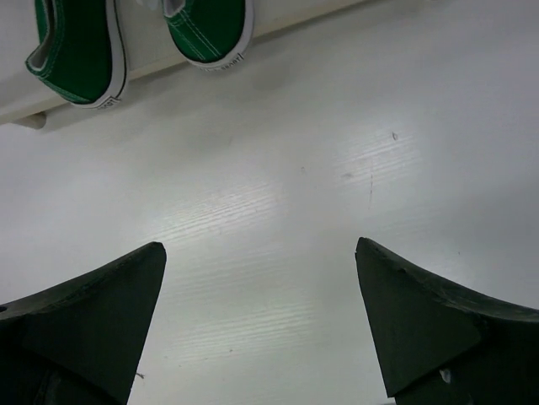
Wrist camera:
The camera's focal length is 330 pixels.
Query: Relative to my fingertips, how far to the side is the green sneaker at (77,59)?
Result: Close to 14 cm to the left.
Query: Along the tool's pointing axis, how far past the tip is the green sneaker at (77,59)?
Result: Estimated 17 cm.
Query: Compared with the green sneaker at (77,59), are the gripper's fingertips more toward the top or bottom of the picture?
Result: The gripper's fingertips are nearer the bottom of the picture than the green sneaker at (77,59).
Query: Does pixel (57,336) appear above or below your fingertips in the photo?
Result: Pixel (57,336) appears below the fingertips in the photo.
